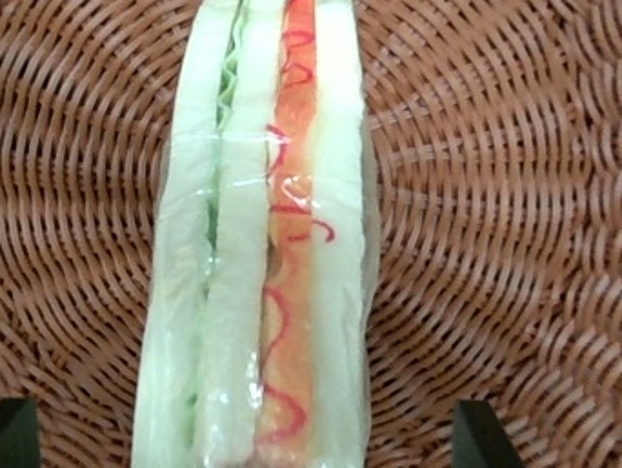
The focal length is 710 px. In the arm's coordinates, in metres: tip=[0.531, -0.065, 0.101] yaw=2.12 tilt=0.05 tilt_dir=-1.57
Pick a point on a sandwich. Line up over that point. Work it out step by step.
Sandwich: pixel (264, 283)
Where the gripper would land: (251, 410)
Offset right in the image ≈ 0.004 m
Offset up in the image ≈ 0.031 m
Image right, in the arm's axes = (cos(yaw), sin(yaw)) = (cos(2.12), sin(2.12)) = (-0.522, 0.853)
Image up, in the arm's axes = (-sin(yaw), cos(yaw)) = (-0.853, -0.522)
Move = offset right · image right + offset up · image up = 0.004 · (-0.522, 0.853) + 0.031 · (-0.853, -0.522) = (-0.029, -0.013) m
New position = tip + move = (0.531, -0.065) + (-0.029, -0.013) = (0.502, -0.078) m
Distance to move = √((-0.029)² + (-0.013)²) = 0.032 m
Lined up before the move (within 0.02 m)? 0.032 ≥ 0.02, so no
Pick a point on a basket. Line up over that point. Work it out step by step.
Basket: pixel (571, 141)
Where the gripper would land: (251, 410)
Offset right in the image ≈ 0.100 m
Offset up in the image ≈ 0.055 m
Image right, in the arm's axes = (cos(yaw), sin(yaw)) = (cos(2.12), sin(2.12)) = (-0.522, 0.853)
Image up, in the arm's axes = (-sin(yaw), cos(yaw)) = (-0.853, -0.522)
Move = offset right · image right + offset up · image up = 0.100 · (-0.522, 0.853) + 0.055 · (-0.853, -0.522) = (-0.099, 0.057) m
New position = tip + move = (0.531, -0.065) + (-0.099, 0.057) = (0.432, -0.008) m
Distance to move = √((-0.099)² + 0.057²) = 0.114 m
Lined up before the move (within 0.02 m)? 0.114 ≥ 0.02, so no
